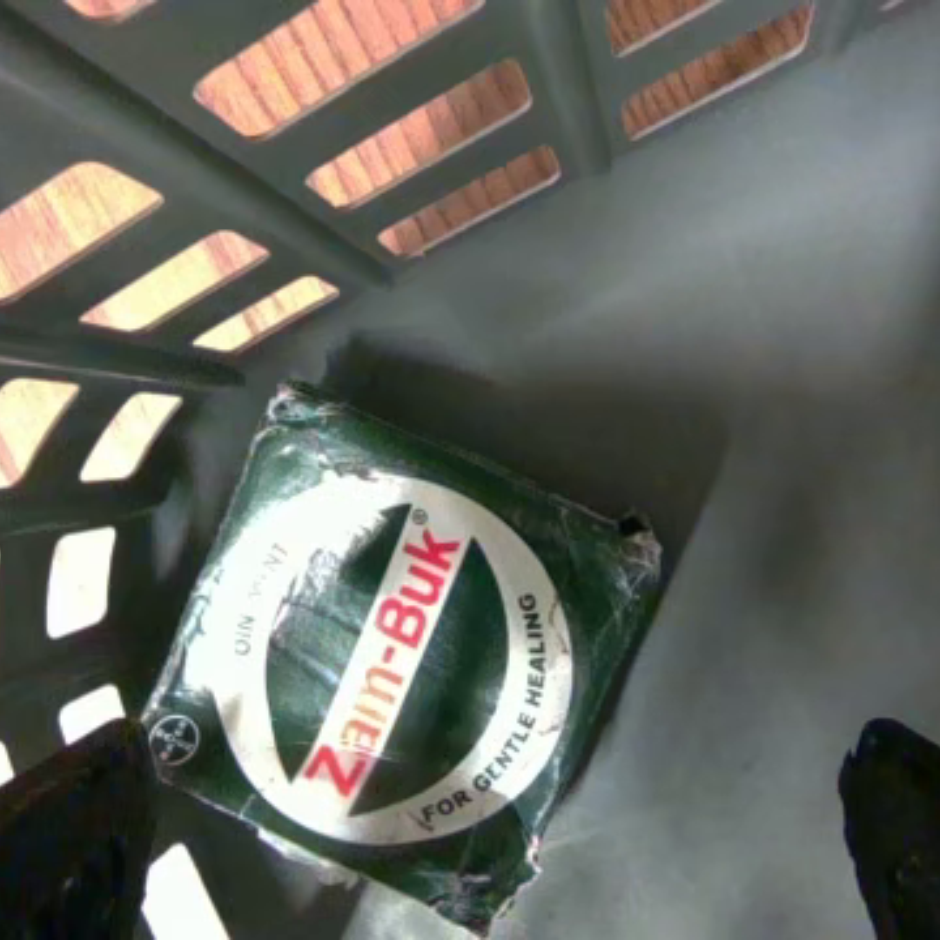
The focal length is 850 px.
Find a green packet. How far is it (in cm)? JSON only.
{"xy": [419, 612], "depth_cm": 12.9}
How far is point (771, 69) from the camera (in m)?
0.122
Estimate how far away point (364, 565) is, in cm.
13.0
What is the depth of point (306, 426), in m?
0.132
